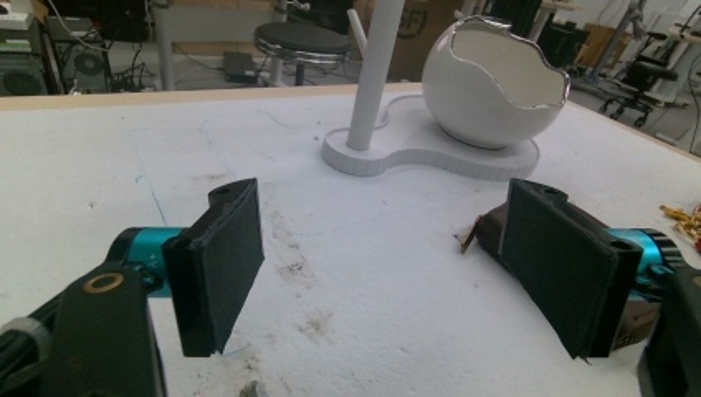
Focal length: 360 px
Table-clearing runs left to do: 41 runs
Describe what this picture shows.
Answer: A robot gripper's two black jaws are held open over a smudged white tabletop, with a wavy-rimmed white bowl on a pale stand beyond them and a cluttered workspace behind.
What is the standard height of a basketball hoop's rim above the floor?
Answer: 10 feet (about 3.05 metres)
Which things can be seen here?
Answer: There are black gripper jaws with teal parts, a white bowl, a pale stand with a post, a dark brown item, some gold-coloured bits, a white tabletop, and stools or chairs in the background.
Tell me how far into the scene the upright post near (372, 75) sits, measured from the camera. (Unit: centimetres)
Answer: Depth: 26.6 centimetres.
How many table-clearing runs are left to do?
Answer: There are 41 runs left to do.
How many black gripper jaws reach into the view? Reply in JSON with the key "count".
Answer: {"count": 2}
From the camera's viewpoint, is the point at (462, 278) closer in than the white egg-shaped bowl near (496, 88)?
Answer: Yes.
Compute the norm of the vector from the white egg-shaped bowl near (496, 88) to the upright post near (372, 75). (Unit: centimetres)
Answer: About 10.6 centimetres, straight-line.
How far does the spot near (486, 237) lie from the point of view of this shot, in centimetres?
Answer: 24.1 centimetres or so.
